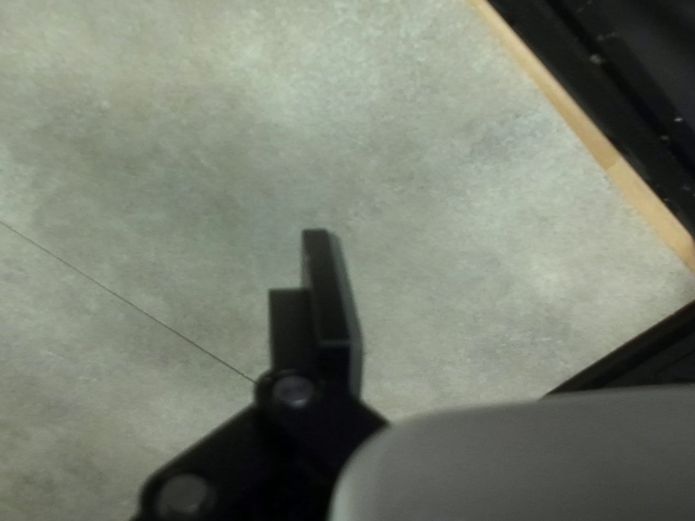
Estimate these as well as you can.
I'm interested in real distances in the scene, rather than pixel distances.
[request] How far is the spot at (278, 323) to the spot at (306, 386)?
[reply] about 2.4 centimeters
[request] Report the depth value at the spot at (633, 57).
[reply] about 24.4 centimeters
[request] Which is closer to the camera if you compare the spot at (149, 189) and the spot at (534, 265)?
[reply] the spot at (149, 189)
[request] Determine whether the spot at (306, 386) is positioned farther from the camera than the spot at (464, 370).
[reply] no
